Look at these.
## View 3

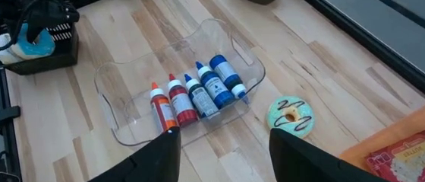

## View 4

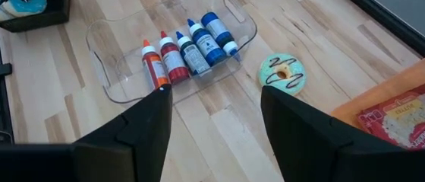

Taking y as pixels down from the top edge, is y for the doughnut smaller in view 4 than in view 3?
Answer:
yes
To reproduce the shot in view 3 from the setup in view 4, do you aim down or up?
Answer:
up
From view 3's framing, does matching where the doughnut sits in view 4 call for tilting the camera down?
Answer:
yes
